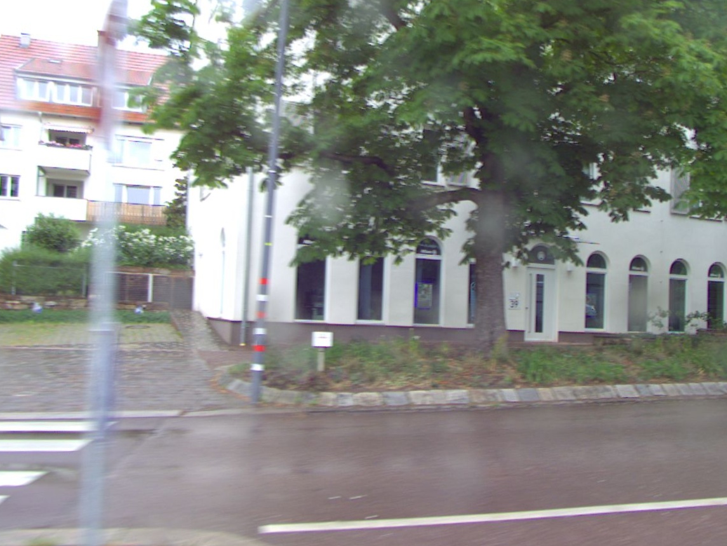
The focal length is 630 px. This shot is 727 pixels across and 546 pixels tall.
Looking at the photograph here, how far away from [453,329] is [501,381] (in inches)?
340

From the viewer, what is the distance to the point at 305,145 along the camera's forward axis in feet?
34.3

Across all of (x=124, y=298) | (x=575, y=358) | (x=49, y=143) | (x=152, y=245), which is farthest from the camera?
(x=49, y=143)

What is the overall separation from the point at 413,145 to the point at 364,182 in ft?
4.24

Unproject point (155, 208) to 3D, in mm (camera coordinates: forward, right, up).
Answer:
(33514, -11245, 3364)

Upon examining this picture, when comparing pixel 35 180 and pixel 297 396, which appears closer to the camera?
pixel 297 396

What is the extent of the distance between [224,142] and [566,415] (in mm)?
6720

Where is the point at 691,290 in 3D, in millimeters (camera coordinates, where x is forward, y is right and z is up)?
(21542, 11041, -560)

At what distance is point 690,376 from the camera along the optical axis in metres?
10.2

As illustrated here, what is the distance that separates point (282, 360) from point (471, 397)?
304 centimetres

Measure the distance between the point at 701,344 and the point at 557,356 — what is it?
316 centimetres

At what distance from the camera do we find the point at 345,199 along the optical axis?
38.4ft

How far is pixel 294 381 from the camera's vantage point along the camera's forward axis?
8663mm

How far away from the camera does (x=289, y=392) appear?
27.5 ft

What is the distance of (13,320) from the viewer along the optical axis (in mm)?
17544

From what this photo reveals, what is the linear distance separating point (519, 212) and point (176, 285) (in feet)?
44.0

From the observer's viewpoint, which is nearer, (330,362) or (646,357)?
(330,362)

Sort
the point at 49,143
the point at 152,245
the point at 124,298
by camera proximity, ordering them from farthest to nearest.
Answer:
the point at 49,143
the point at 152,245
the point at 124,298

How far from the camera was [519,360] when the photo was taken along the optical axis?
32.8 feet

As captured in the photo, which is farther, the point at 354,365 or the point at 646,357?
the point at 646,357

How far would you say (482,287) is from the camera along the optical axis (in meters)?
11.5

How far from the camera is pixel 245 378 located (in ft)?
28.6

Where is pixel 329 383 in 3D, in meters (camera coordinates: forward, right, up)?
(8.62, -0.48, -1.48)
